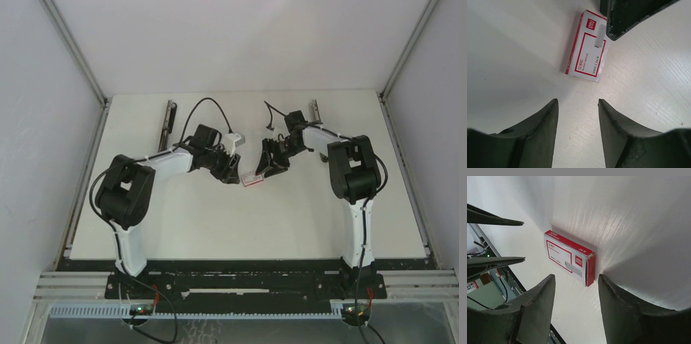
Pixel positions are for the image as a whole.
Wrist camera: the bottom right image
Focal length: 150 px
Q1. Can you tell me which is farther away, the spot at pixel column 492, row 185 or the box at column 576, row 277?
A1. spot at pixel column 492, row 185

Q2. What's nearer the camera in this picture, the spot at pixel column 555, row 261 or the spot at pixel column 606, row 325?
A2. spot at pixel column 606, row 325

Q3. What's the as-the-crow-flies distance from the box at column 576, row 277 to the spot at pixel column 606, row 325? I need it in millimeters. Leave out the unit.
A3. 66

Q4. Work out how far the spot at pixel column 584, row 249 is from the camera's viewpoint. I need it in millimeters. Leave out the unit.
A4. 144

